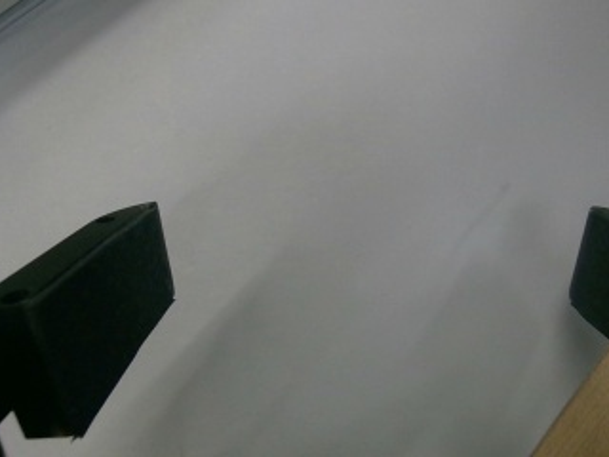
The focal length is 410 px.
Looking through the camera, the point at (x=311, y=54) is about 15.4cm away.
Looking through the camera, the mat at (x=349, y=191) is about 12.9cm away.
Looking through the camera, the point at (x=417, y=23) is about 15.0cm away.
